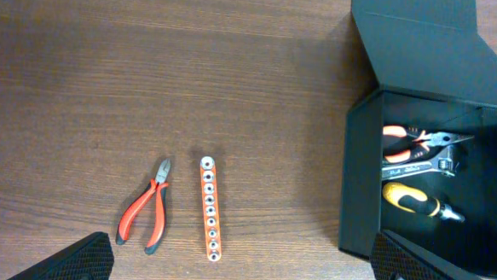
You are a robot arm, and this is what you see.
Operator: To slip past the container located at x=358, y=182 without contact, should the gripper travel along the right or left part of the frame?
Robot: Left
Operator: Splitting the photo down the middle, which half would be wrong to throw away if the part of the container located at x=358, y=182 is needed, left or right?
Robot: Right
